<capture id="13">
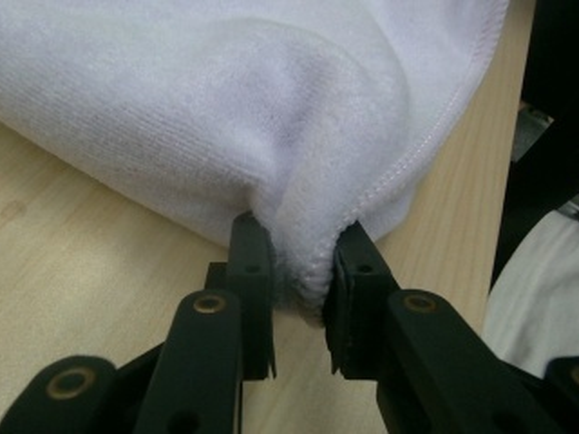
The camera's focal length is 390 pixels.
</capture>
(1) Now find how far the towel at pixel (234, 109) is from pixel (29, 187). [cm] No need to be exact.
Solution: I'd say 7 centimeters.
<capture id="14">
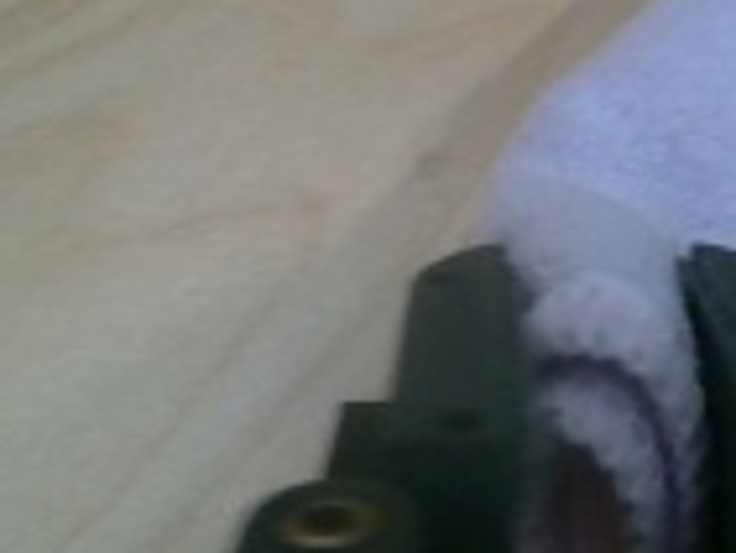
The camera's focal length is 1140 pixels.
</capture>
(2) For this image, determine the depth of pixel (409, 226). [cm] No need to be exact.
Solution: Somewhere near 12 centimeters.
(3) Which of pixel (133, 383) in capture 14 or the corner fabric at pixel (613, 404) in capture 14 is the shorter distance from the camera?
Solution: the corner fabric at pixel (613, 404) in capture 14
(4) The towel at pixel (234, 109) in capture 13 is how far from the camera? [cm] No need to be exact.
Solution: I'd estimate 10 centimeters.
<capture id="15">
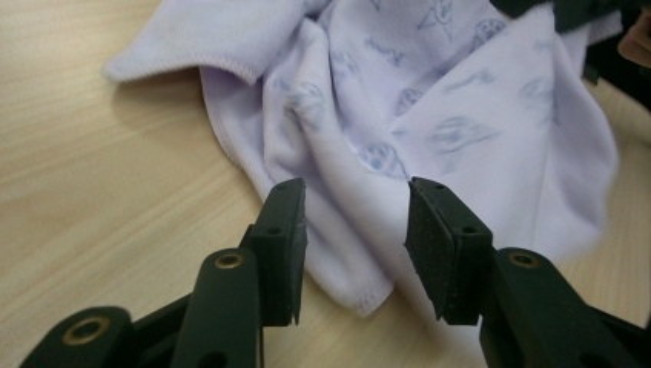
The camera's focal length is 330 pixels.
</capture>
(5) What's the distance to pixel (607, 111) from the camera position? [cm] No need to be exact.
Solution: I'd say 36 centimeters.
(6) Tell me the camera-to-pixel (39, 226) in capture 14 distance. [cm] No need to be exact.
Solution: About 11 centimeters.
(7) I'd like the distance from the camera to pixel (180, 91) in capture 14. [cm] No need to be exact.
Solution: The depth is 12 centimeters.
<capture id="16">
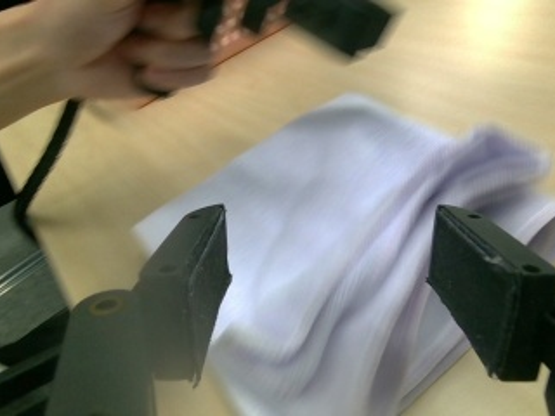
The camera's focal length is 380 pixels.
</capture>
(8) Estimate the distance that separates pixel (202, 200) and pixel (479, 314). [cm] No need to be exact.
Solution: Close to 24 centimeters.
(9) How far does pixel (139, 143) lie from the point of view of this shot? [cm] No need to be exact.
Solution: It's about 38 centimeters away.
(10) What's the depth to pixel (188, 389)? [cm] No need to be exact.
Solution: Around 19 centimeters.
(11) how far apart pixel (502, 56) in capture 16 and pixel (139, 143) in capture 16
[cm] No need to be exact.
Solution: Somewhere around 35 centimeters.
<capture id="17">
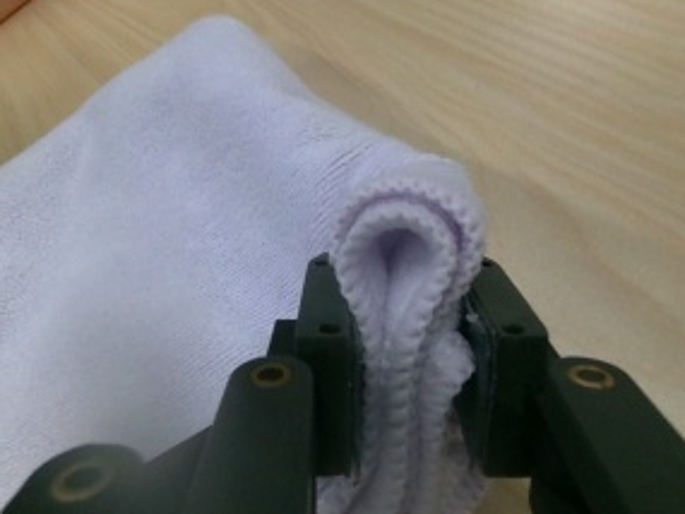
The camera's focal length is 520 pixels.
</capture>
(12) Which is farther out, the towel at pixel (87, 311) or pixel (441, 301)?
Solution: Probably the towel at pixel (87, 311).
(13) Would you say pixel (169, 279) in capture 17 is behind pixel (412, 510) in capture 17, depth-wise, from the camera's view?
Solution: yes
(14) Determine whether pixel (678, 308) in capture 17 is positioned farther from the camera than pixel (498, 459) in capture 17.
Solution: yes
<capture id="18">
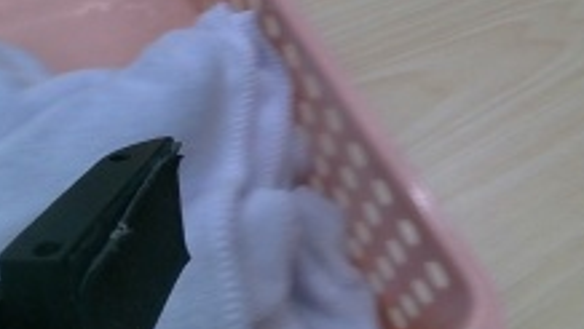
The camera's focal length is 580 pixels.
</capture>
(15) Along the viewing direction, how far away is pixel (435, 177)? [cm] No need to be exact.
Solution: 26 centimeters or so.
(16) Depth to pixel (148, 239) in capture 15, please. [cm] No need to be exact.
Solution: It's roughly 13 centimeters from the lens.
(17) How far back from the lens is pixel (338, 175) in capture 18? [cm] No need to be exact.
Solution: It's about 21 centimeters away.
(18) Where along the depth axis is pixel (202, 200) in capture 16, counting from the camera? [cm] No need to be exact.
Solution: Roughly 29 centimeters.
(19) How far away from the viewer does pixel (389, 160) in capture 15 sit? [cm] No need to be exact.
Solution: Close to 14 centimeters.
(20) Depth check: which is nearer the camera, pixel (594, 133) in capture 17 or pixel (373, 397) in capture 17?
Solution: pixel (373, 397) in capture 17
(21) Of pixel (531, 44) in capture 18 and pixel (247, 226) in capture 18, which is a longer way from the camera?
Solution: That would be pixel (531, 44) in capture 18.
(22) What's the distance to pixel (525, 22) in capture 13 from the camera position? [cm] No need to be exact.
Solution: The camera is 27 centimeters from pixel (525, 22) in capture 13.
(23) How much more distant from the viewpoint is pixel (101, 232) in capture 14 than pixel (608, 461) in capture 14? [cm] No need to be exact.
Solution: Roughly 3 centimeters.
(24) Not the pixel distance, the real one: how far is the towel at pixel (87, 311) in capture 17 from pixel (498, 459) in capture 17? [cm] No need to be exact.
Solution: Around 13 centimeters.
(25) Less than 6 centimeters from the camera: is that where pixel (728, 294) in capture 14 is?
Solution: no
